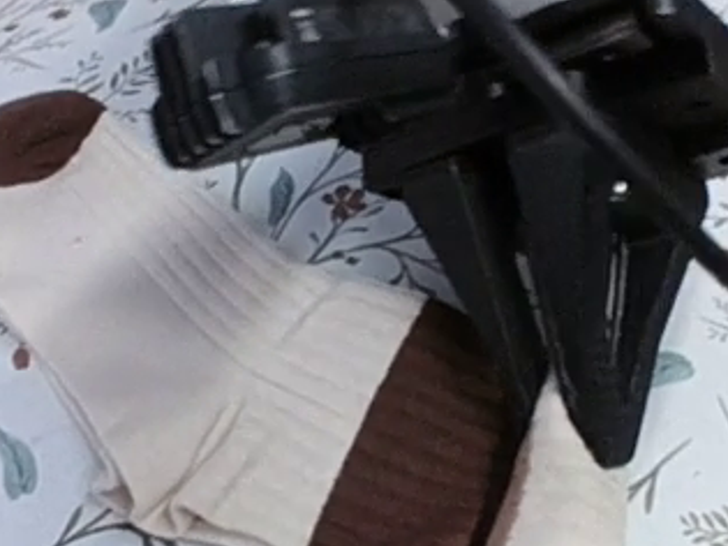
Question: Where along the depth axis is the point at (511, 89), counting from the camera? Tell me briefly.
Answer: 17.0cm from the camera.

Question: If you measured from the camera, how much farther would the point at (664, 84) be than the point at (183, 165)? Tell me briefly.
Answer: My estimate is 2.9cm.

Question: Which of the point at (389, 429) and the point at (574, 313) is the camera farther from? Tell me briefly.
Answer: The point at (389, 429), by depth.

